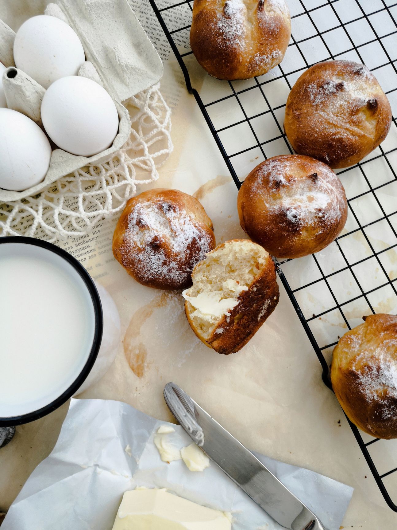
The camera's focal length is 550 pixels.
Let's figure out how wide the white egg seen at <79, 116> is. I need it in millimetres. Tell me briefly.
Approximately 42 mm.

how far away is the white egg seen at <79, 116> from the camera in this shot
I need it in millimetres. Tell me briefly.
310 mm from the camera.

